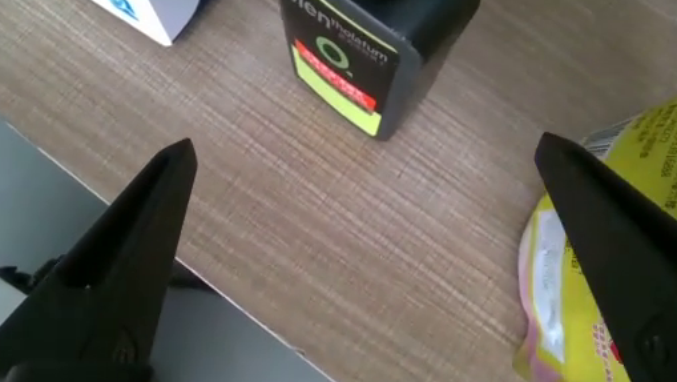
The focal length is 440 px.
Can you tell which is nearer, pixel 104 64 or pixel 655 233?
pixel 655 233

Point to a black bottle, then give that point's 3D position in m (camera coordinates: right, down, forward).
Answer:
(371, 15), at (0.010, -0.051, 0.124)

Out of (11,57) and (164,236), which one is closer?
(164,236)

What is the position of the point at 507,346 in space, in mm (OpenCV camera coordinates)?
(78, 72, 205)

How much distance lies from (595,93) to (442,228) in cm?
10.7

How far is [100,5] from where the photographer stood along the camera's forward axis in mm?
230

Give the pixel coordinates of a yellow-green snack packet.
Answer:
(664, 201)

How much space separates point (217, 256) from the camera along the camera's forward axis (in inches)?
8.25

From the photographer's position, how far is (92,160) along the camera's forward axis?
0.712 feet

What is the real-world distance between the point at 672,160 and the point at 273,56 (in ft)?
0.58

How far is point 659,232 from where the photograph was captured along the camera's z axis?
3.40 inches

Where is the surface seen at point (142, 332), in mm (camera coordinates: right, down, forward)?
(-40, 29, 89)

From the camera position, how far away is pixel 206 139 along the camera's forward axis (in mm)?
220

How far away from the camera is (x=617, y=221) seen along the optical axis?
9.1 centimetres

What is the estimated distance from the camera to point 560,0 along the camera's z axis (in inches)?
9.04

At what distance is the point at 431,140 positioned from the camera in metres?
0.22

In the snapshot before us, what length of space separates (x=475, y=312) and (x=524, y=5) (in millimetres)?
162

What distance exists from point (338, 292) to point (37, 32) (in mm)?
211

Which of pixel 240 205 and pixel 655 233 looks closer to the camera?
pixel 655 233
